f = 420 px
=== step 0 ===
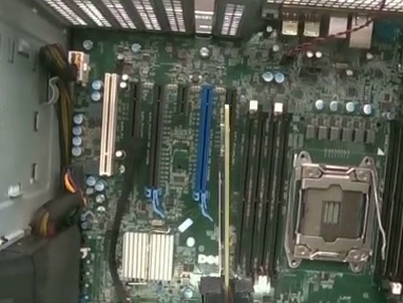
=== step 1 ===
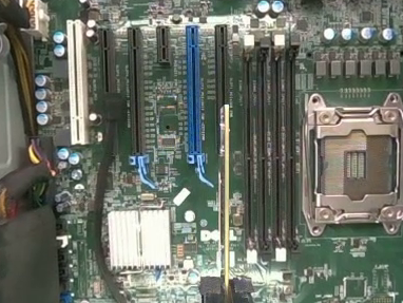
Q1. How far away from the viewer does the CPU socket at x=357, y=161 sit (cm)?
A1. 30.0 cm

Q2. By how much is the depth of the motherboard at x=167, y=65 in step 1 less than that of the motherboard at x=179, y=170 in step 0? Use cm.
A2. 6.6 cm

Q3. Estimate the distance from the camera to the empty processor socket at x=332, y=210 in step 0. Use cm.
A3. 36.3 cm

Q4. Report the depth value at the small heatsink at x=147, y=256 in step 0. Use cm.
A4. 36.5 cm

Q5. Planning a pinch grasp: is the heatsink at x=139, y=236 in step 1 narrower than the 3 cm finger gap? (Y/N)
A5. N

